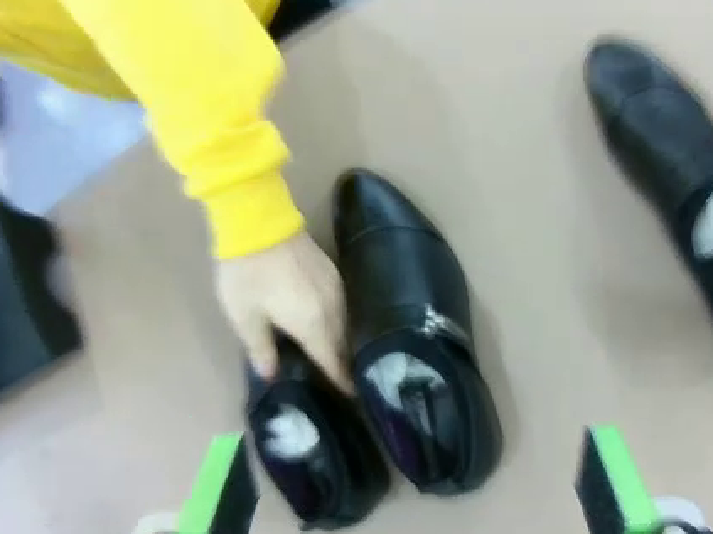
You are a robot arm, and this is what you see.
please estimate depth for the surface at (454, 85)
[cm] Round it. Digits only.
50
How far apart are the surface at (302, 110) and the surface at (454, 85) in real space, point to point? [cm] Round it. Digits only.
15
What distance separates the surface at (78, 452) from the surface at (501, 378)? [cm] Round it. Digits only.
51
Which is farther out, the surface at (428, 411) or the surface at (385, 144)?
surface at (385, 144)
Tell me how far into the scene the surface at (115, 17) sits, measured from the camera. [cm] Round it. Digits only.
37
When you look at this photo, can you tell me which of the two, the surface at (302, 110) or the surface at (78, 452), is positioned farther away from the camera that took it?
surface at (78, 452)
